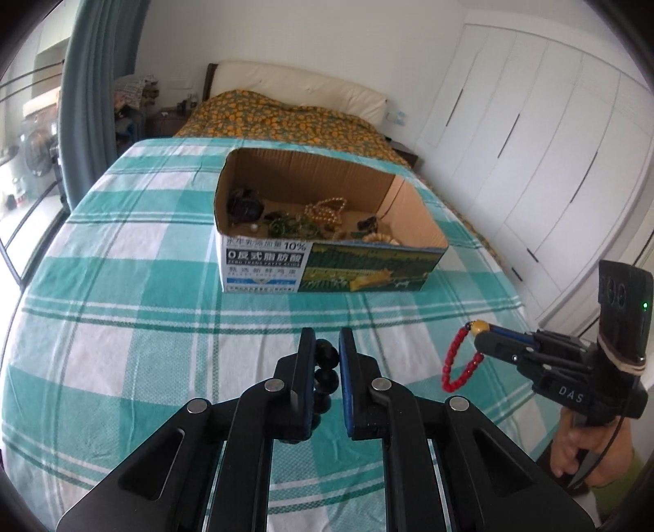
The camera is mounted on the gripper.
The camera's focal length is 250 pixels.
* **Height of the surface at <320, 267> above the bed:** 4.5 cm
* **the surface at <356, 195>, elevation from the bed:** 3.4 cm
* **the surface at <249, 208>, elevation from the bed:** 2.9 cm
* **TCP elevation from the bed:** 11.5 cm
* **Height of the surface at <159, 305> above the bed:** 0.0 cm
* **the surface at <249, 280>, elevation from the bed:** 2.2 cm
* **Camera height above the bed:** 22.8 cm
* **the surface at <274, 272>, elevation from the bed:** 3.5 cm
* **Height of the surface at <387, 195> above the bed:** 4.8 cm
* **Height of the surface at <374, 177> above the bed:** 7.6 cm
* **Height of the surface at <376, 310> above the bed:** 0.0 cm
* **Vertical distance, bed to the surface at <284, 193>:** 2.1 cm
